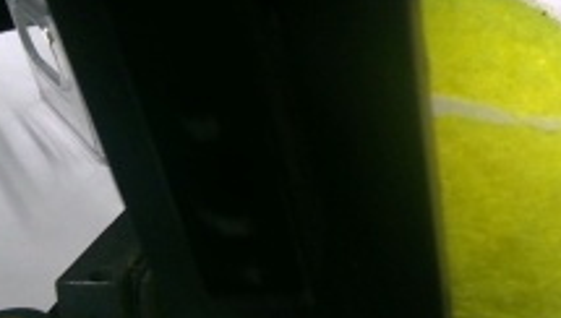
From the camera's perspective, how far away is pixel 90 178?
0.253 meters

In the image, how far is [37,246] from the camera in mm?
219

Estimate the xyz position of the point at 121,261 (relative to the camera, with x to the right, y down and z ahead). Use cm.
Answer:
(-1.9, 1.3, 7.1)

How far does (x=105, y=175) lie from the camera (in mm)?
255

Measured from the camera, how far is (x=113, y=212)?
23.2 centimetres

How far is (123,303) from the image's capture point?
0.221 ft

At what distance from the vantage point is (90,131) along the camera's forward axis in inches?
11.04

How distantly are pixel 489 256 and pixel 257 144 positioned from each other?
0.022 meters

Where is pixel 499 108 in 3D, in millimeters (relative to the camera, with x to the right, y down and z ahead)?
(18, -4, 46)

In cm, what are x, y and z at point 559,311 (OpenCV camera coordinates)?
(2.4, 1.3, 4.6)

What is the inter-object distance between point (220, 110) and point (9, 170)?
0.837 feet

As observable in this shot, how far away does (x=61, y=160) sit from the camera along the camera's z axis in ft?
0.876

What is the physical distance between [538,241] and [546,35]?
2.0cm

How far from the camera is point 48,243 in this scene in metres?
0.219

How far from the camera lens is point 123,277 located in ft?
0.224
